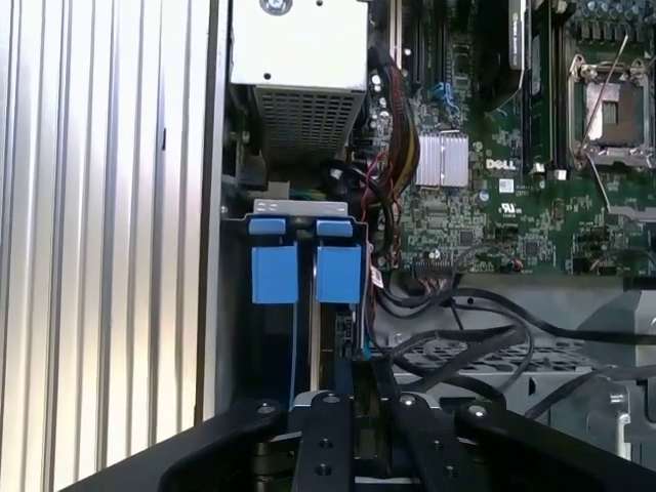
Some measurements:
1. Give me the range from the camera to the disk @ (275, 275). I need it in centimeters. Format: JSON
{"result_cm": 18.7}
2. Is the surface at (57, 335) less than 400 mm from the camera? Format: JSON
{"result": true}
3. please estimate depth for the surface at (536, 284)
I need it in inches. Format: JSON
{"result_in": 14.0}
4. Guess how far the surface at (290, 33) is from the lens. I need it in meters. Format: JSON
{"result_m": 0.184}
